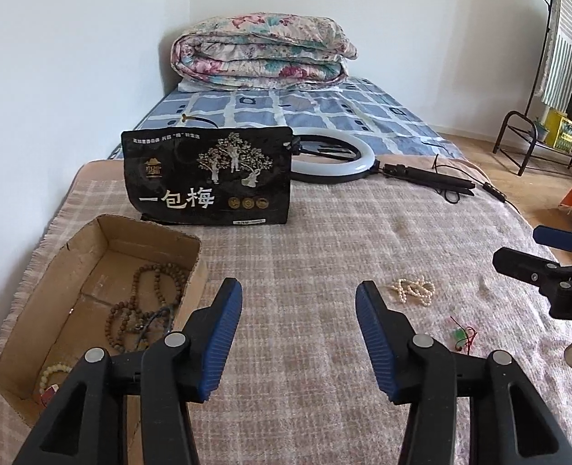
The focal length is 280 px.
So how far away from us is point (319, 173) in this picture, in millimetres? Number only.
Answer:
490
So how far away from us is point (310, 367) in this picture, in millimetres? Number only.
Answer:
259
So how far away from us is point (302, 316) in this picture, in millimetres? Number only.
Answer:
305
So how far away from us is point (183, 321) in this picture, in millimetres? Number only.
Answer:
245
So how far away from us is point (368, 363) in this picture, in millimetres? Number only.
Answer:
263
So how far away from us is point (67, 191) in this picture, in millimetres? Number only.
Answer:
430
